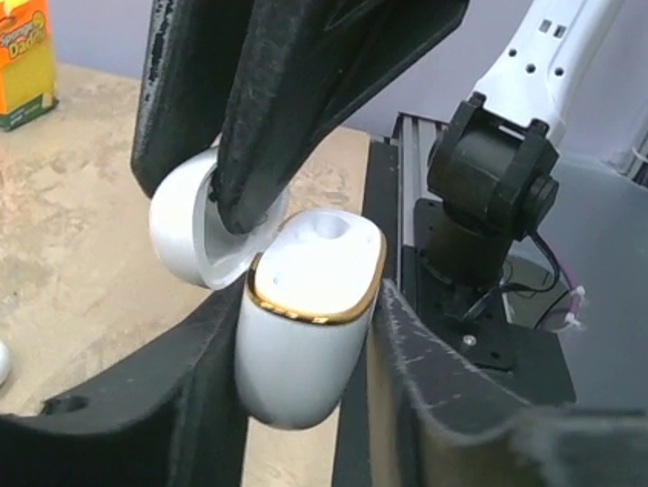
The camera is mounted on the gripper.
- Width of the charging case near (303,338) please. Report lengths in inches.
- 0.9 inches
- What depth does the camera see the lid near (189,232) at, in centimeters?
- 9.8 centimeters
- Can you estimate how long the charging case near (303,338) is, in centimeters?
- 4.4 centimeters
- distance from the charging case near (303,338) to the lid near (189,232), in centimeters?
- 2.6 centimeters
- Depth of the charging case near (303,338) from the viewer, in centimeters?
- 10.1 centimeters
